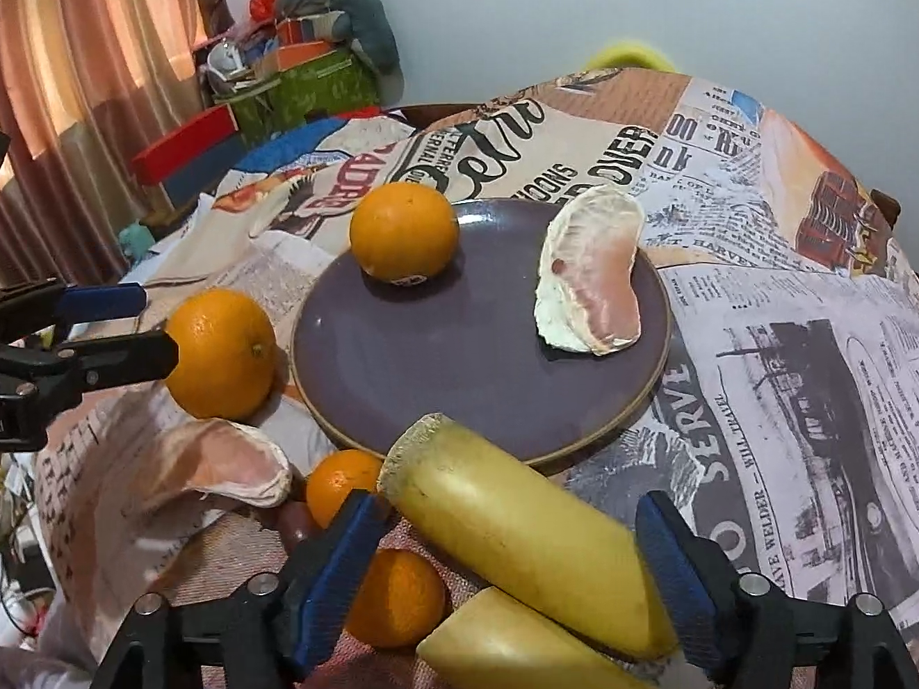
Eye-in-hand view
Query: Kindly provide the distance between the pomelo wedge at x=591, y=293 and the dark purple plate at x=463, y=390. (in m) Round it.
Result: 0.08
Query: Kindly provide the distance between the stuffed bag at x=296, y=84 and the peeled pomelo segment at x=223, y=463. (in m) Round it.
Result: 1.52
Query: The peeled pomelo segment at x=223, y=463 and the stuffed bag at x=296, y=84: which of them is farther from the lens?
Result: stuffed bag
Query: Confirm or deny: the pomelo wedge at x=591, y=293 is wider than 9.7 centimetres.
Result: no
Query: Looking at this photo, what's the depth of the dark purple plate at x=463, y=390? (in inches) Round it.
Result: 8
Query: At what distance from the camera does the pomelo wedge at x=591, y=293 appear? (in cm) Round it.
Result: 20
